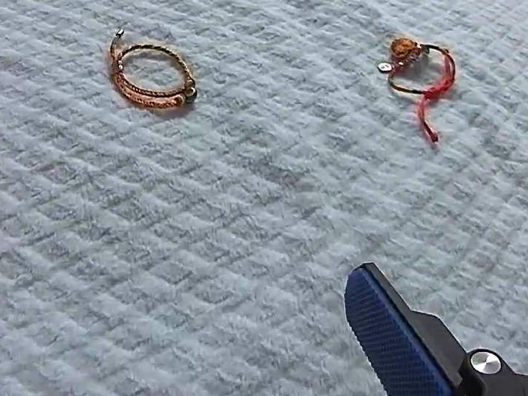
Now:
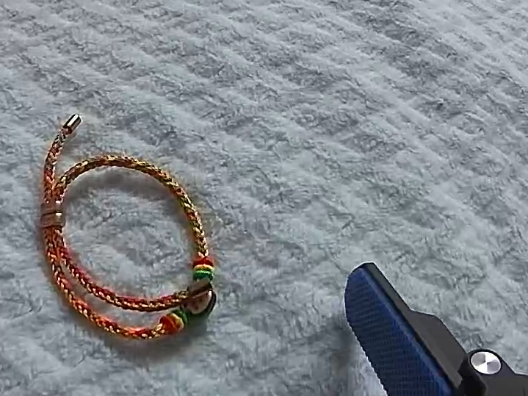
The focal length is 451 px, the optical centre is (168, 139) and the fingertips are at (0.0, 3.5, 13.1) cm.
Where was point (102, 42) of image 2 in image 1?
[128, 1]
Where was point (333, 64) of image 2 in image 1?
[252, 4]
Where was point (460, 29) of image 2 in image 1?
out of view
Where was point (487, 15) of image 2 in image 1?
out of view
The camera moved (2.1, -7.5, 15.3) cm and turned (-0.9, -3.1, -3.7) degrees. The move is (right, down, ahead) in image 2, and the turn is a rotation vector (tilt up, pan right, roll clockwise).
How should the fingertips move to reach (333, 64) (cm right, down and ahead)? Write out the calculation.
Same point in image 1: (252, 4)
Lens distortion: too large to triangulate
Estimated depth ≈ 17.9 cm
Right of the camera ≈ 7.0 cm
Down from the camera ≈ -3.2 cm
From the fingertips = (right, down, depth) - fingertips = (7.0, -3.2, 17.9) - (0.0, 3.5, 13.1) = (7.0, -6.7, 4.8) cm
If I closed now, would that point be between the fingertips? no
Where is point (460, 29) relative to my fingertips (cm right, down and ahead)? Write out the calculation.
Same point in image 1: out of view, so can't triangulate
Estimated depth ≈ 20.2 cm
Right of the camera ≈ 15.8 cm
Down from the camera ≈ -5.9 cm
From the fingertips = (right, down, depth) - fingertips = (15.8, -5.9, 20.2) - (0.0, 3.5, 13.1) = (15.8, -9.4, 7.1) cm
If I closed now, would that point be between the fingertips? no
